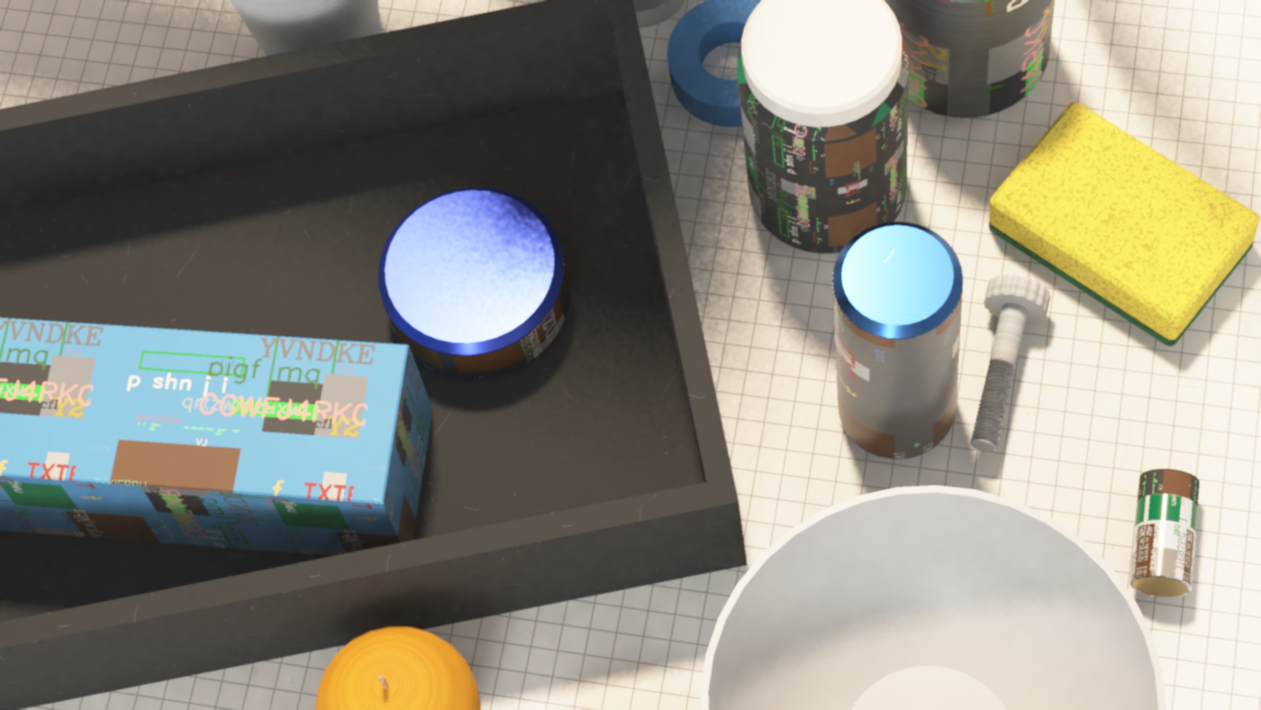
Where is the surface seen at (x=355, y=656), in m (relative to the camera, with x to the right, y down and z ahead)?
(-0.115, 0.125, 1.143)

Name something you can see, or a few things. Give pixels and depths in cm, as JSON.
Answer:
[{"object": "bolt", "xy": [1013, 314], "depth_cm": 122.6}]

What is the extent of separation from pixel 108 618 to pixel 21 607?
0.328 feet

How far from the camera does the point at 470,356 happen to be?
122.7cm

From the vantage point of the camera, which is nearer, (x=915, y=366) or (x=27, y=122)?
(x=915, y=366)

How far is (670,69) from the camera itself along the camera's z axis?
1.30 meters

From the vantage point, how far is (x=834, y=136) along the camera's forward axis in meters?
1.17

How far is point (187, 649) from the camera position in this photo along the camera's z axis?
117.9 cm

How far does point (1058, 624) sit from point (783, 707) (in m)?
0.12

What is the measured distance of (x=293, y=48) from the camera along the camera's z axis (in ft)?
4.26

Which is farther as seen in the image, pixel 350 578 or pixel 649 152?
pixel 649 152

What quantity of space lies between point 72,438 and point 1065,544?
424 millimetres

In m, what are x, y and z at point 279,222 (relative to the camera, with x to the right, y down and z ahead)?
(-0.166, -0.063, 1.298)

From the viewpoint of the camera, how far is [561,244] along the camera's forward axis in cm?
127.9

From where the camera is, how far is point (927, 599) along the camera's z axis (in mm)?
1176

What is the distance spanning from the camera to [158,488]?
3.838 feet

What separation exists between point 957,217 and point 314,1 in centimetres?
31.2
